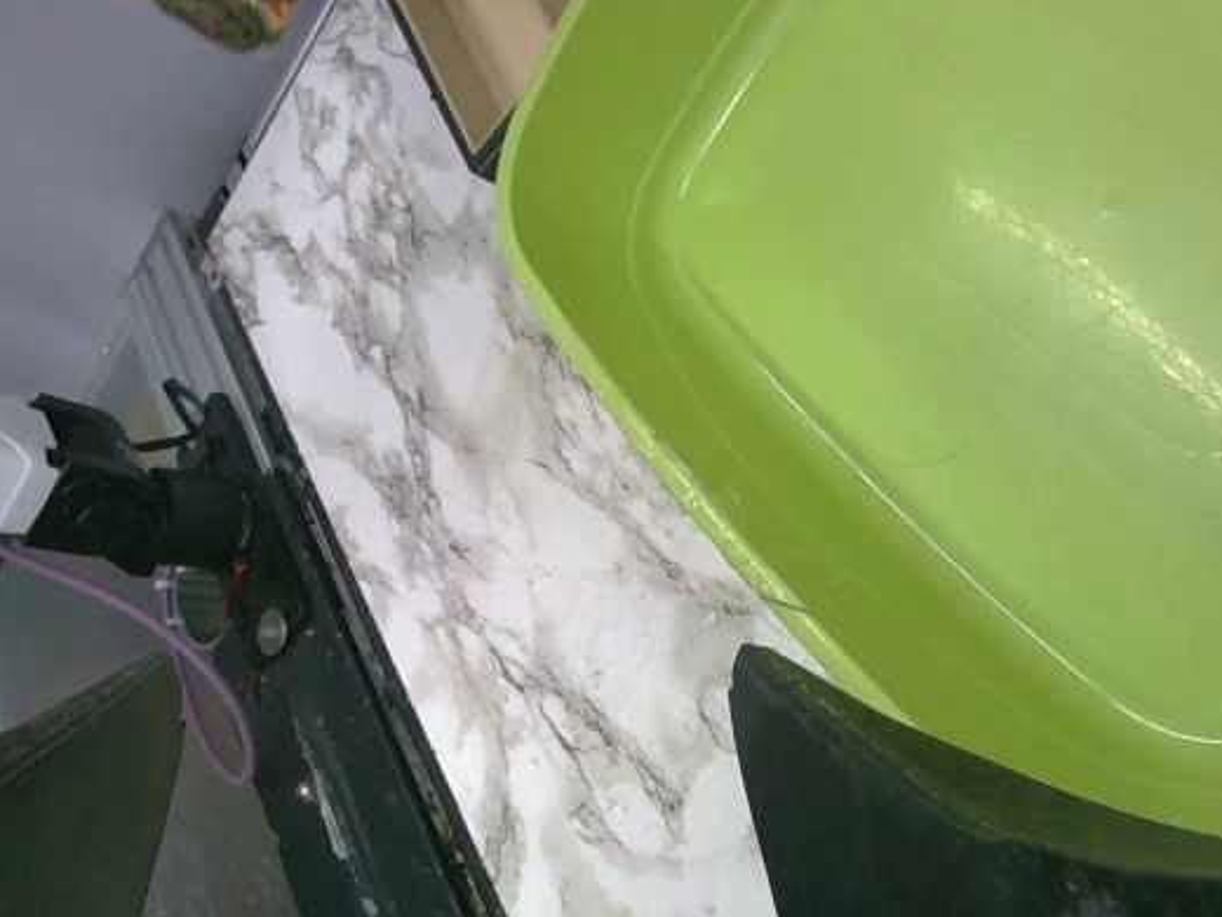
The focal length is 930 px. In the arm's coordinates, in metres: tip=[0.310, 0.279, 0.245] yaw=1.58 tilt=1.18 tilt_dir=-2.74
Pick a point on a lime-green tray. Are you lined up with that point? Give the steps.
Lime-green tray: at (880, 248)
Going straight down, the gripper lands at: (926, 678)
Gap right in the picture ≈ -0.001 m
Gap up in the picture ≈ 0.154 m
Picture right, in the arm's axes = (cos(yaw), sin(yaw)) = (cos(1.58), sin(1.58)) = (-0.009, 1.000)
Picture up, in the arm's axes = (-sin(yaw), cos(yaw)) = (-1.000, -0.009)
Move = gap right × picture right + gap up × picture up = -0.001 × (-0.009, 1.000) + 0.154 × (-1.000, -0.009) = (-0.154, -0.002) m
Target = tip + move = (0.310, 0.279) + (-0.154, -0.002) = (0.156, 0.277) m
Distance to move = √((-0.154)² + (-0.002)²) = 0.154 m
Lined up (within 0.02 m)? 0.154 ≥ 0.02, so no
